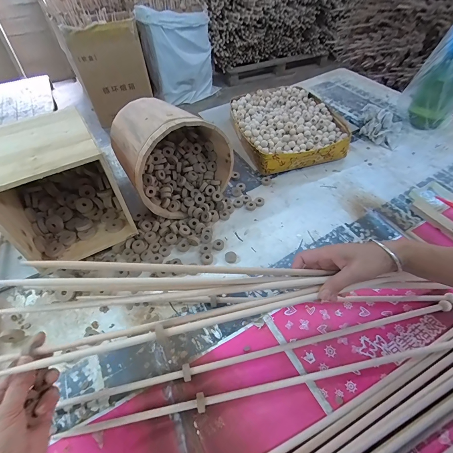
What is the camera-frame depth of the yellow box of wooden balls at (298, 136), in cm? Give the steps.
Opposite edges: (234, 130), (350, 130)
Real size parallel to the image plane ≈ 36.5 cm
Apparent size = 350 − 234 = 116 px
Focal length ≈ 270 px
Distance = focal length × real size / apparent size = 270 × 36.5 / 116 = 85.0 cm
